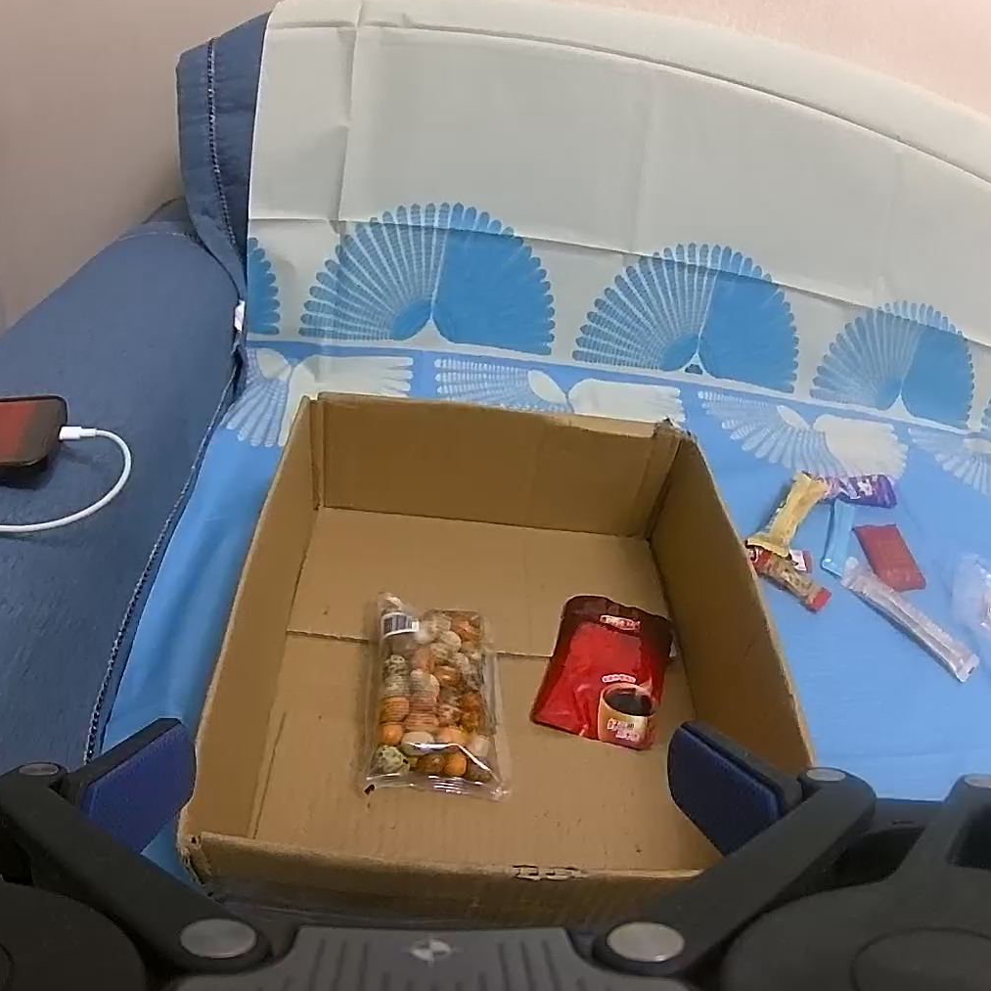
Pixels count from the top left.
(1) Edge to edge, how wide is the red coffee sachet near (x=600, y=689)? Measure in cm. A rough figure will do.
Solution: 8 centimetres
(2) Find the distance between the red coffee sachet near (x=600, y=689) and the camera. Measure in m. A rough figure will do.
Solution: 0.45 metres
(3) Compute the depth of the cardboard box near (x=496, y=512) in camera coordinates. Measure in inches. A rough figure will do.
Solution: 22 inches
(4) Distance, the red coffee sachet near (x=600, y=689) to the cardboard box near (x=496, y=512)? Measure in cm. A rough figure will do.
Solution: 18 centimetres
